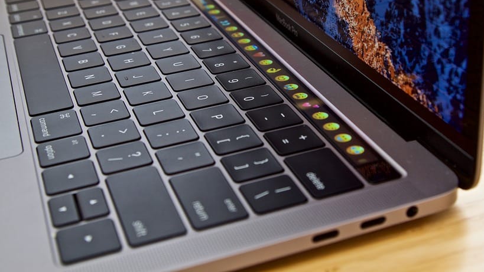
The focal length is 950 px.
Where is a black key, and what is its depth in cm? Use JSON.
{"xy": [144, 206], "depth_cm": 31.3}
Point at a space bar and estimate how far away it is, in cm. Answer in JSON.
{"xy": [41, 75], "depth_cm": 41.5}
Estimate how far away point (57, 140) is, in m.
0.36
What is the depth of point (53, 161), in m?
0.34
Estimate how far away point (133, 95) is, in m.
0.39
